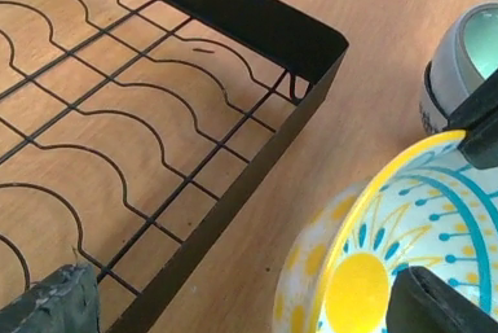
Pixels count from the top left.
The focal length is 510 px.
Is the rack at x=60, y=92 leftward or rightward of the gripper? Measured against the claw, the rack at x=60, y=92 lies left.
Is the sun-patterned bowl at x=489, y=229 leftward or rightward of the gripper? Measured against the claw, the sun-patterned bowl at x=489, y=229 lies right.
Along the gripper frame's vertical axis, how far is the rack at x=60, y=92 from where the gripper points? The TCP, moving up or down in the gripper's own frame to center on the rack at x=60, y=92, needs to go 64 millimetres down.
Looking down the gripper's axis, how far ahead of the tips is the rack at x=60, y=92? Counting only the direction the gripper points, the rack at x=60, y=92 is ahead of the jaw tips by 243 millimetres.
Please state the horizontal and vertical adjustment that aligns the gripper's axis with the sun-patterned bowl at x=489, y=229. The in-plane displacement from the gripper axis to the sun-patterned bowl at x=489, y=229 amounts to 89 millimetres to the right and 45 millimetres down.
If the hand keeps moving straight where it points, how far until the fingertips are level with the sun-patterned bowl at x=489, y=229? Ignoring sideways offset, the sun-patterned bowl at x=489, y=229 is ahead of the fingertips along the tool axis by 76 millimetres.
